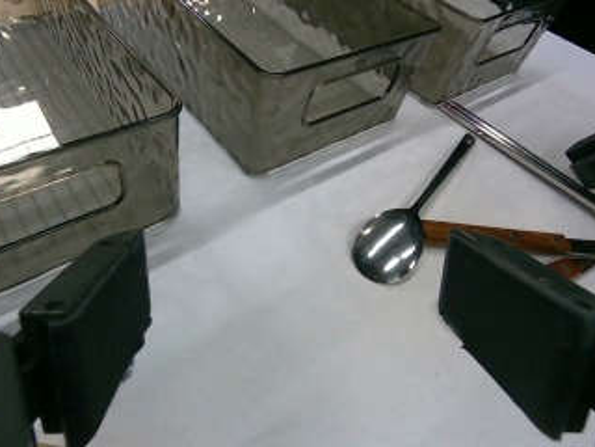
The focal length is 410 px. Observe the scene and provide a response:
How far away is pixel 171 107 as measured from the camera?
187 millimetres

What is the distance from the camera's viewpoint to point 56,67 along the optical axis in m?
0.29

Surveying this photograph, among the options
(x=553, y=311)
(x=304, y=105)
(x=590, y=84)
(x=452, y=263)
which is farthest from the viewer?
(x=590, y=84)

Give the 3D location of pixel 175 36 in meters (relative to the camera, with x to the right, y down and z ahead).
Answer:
(-0.082, -0.125, 0.263)

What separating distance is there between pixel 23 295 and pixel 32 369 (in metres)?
0.15

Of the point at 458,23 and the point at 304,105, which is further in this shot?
the point at 458,23

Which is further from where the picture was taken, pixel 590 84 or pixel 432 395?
pixel 590 84

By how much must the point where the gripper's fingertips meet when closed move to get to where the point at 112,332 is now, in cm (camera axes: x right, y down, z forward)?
(-3.6, 1.3, -3.9)

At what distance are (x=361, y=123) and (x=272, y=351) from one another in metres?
0.19

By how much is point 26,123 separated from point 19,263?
0.12 metres

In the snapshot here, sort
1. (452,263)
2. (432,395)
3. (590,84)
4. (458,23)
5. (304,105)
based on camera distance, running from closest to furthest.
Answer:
(452,263) → (432,395) → (304,105) → (458,23) → (590,84)

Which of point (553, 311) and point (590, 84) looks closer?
point (553, 311)

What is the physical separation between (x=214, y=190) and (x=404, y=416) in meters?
0.16

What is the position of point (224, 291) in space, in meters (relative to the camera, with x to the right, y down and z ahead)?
(-0.039, 0.036, 0.211)

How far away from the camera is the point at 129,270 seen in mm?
83

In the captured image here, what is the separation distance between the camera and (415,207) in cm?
26.7

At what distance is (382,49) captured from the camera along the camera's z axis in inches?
9.86

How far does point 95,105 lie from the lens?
27.6 centimetres

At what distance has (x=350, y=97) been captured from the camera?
34.1cm

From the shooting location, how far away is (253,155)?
25.3 centimetres

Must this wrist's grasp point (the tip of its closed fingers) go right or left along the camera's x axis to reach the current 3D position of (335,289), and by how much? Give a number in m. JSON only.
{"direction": "right", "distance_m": 0.021}

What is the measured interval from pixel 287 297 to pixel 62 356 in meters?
0.16

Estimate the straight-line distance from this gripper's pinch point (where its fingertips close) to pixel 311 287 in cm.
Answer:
11.3

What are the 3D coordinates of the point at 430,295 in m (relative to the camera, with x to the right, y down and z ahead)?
(0.075, 0.041, 0.236)

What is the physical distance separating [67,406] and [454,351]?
19.7cm

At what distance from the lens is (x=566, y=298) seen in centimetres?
7.0

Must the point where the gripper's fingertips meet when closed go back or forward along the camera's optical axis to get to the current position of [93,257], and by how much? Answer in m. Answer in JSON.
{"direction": "back", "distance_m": 0.034}
